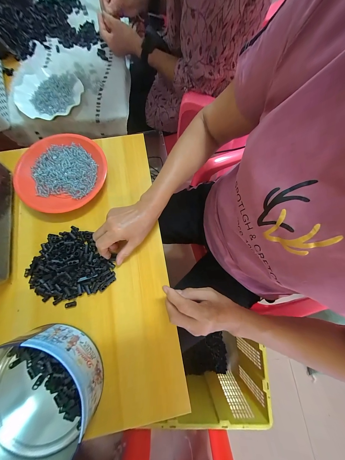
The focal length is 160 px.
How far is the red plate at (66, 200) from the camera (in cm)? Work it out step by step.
Edges: (13, 173), (107, 173)
Actual size ≈ 21.4 cm
Size in pixels = 107 − 13 = 94 px
Depth = focal length × actual size ÷ size in pixels = 160 × 21.4 ÷ 94 = 36.4 cm
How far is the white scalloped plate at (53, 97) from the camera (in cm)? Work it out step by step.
Edges: (13, 93), (82, 93)
Actual size ≈ 20.5 cm
Size in pixels = 82 − 13 = 69 px
Depth = focal length × actual size ÷ size in pixels = 160 × 20.5 ÷ 69 = 47.5 cm
